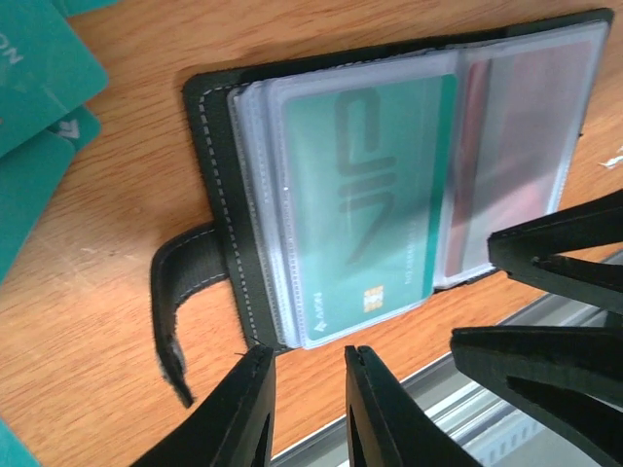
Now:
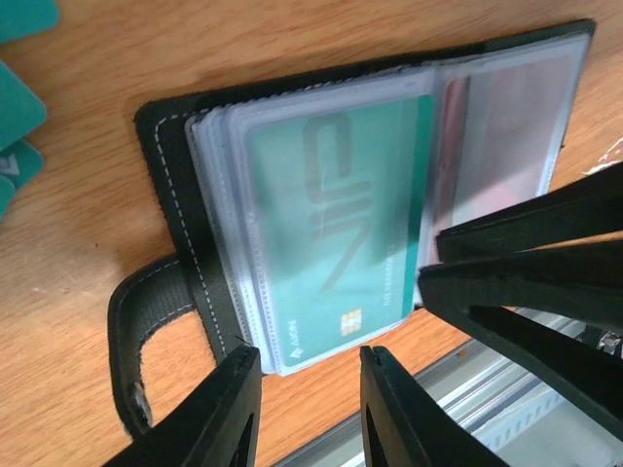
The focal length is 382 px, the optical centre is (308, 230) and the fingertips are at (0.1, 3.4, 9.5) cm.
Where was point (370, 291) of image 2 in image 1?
[393, 267]
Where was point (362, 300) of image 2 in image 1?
[385, 276]
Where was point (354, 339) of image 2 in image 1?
[376, 316]
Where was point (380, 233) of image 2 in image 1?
[403, 209]
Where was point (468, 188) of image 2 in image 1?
[489, 170]
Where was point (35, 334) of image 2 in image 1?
[82, 293]
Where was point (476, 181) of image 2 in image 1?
[496, 164]
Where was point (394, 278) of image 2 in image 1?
[416, 256]
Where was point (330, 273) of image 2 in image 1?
[355, 247]
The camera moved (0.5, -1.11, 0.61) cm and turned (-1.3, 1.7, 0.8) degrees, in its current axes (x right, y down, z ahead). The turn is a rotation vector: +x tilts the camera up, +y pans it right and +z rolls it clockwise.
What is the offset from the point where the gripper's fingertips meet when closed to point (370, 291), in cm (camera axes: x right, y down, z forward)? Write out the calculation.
Same point in image 1: (393, 267)
Lens distortion: small
Corrected for the turn = (393, 267) rotated by (1.3, -1.7, -0.8) degrees = (381, 257)
Disparity in y = 257 − 291 = -34 px
Pixels from centre = 257 − 230 = 27 px
Depth = (focal length × move down − pixels from centre × move ahead) ÷ disparity = (382 × (-1.11) − 27 × 0.61) ÷ (-34) = (-424.02 − 16.47) ÷ (-34) = -440.49 ÷ (-34) = 13.0 cm
Right of the camera = (x − centre x) × depth ÷ focal length = (370 − 308) × 13.0 ÷ 382 = 2.1 cm
Down from the camera = (y − centre y) × depth ÷ focal length = (291 − 230) × 13.0 ÷ 382 = 2.1 cm
From the fingertips = (right, down, depth) − fingertips = (2.1, 2.1, 13.0) − (0.1, 3.4, 9.5) = (2.0, -1.3, 3.5) cm
Between the fingers? no
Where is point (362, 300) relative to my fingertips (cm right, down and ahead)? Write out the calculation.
Same point in image 1: (385, 276)
Lens distortion: small
Corrected for the turn = (385, 276) rotated by (1.3, -1.7, -0.8) degrees = (374, 266)
Disparity in y = 266 − 300 = -34 px
Pixels from centre = 266 − 230 = 36 px
Depth = (focal length × move down − pixels from centre × move ahead) ÷ disparity = (382 × (-1.11) − 36 × 0.61) ÷ (-34) = (-424.02 − 21.96) ÷ (-34) = -445.98 ÷ (-34) = 13.1 cm
Right of the camera = (x − centre x) × depth ÷ focal length = (362 − 308) × 13.1 ÷ 382 = 1.9 cm
Down from the camera = (y − centre y) × depth ÷ focal length = (300 − 230) × 13.1 ÷ 382 = 2.4 cm
From the fingertips = (right, down, depth) − fingertips = (1.9, 2.4, 13.1) − (0.1, 3.4, 9.5) = (1.8, -1.0, 3.6) cm
Between the fingers? no
